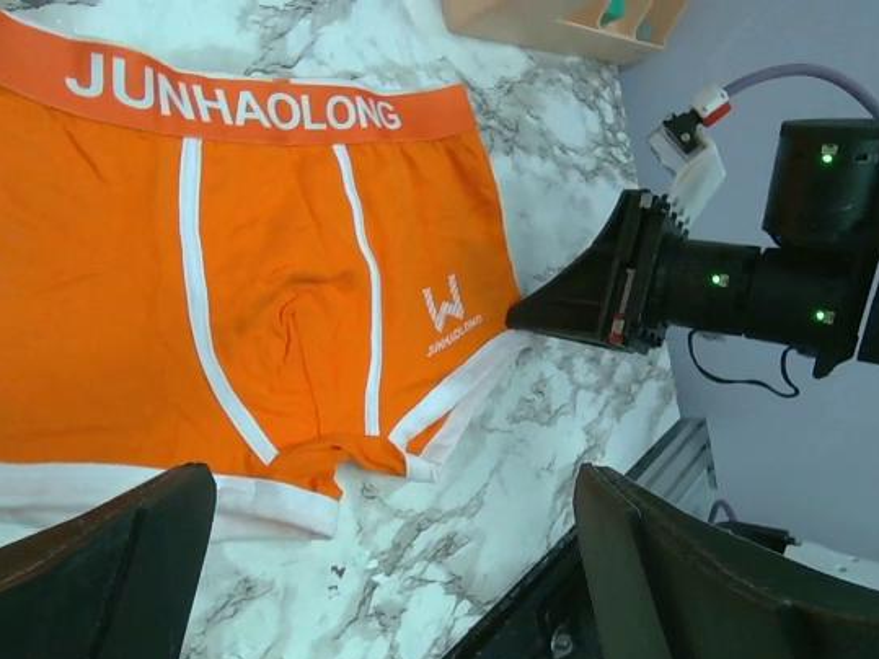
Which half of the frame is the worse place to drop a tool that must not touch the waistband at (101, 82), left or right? left
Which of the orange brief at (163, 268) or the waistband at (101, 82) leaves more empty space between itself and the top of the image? the orange brief
